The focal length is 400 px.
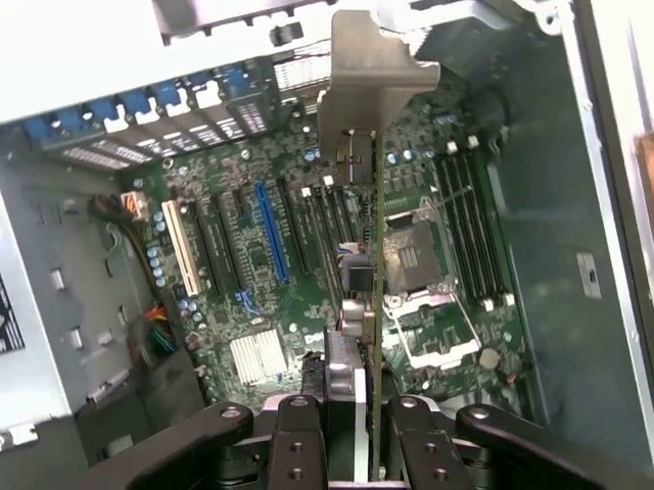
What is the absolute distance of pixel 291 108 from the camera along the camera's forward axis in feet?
1.156

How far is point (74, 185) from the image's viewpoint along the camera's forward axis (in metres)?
0.291

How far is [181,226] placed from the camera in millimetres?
358

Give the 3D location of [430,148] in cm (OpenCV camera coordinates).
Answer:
(9.6, -9.3, 36.8)

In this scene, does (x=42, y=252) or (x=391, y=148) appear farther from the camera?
(x=391, y=148)

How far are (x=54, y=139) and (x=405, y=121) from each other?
27.4cm

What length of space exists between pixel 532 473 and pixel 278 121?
12.54 inches

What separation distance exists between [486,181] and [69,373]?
359 millimetres

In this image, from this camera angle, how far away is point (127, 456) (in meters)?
0.081

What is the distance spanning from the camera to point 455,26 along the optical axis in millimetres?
260

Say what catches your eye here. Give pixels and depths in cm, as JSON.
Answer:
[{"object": "CPU socket", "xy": [415, 256], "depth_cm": 37.3}]

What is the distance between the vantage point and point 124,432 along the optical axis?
0.802ft

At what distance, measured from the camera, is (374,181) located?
126mm

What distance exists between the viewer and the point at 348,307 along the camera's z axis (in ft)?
0.471

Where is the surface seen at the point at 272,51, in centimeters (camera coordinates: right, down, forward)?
(-2.9, -10.6, 21.4)

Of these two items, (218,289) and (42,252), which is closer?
(42,252)

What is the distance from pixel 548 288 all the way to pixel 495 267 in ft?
0.195

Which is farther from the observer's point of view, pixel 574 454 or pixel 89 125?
pixel 89 125
